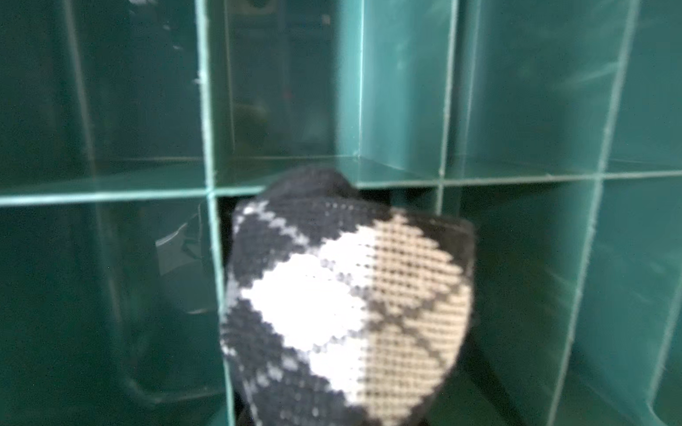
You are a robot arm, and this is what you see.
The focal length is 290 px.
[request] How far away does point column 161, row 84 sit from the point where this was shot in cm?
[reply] 11.3 centimeters
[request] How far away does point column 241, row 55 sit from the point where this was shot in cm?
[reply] 11.9 centimeters
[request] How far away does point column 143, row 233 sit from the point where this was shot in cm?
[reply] 12.5 centimeters
